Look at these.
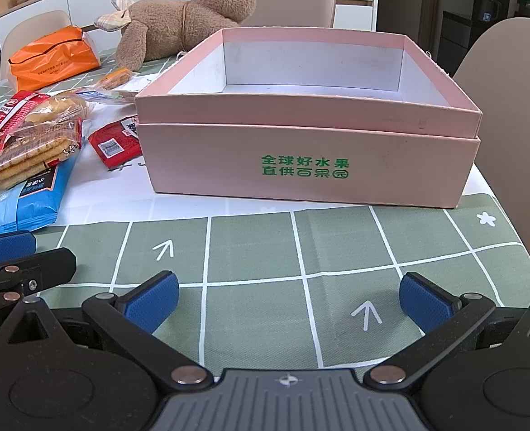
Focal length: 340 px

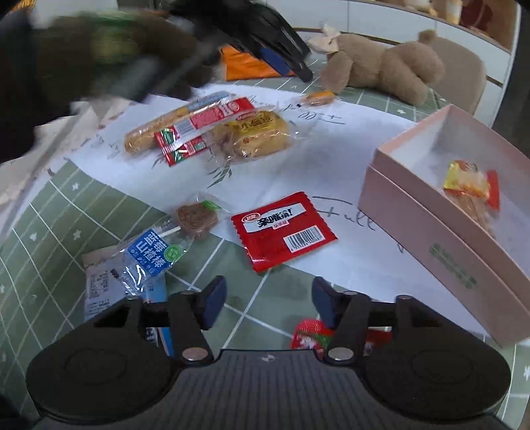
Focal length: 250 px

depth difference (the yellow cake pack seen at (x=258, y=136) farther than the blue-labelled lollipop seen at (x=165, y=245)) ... 6.6 cm.
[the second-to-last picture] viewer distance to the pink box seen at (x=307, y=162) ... 18.4 cm.
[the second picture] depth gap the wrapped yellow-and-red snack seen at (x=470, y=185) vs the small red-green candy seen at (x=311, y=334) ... 5.5 cm.
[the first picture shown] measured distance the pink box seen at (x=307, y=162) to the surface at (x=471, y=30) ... 202.1 cm.
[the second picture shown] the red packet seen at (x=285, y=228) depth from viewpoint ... 19.9 cm.
